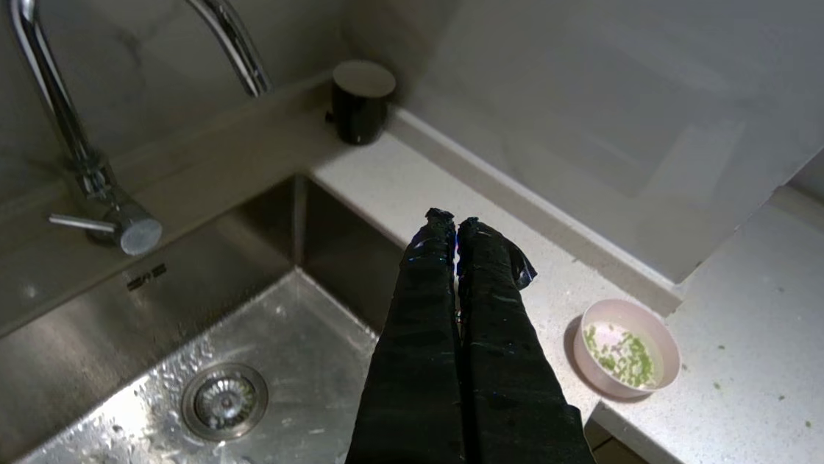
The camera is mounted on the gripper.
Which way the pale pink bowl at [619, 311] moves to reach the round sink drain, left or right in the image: left.
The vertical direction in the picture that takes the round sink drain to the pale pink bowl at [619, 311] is up.
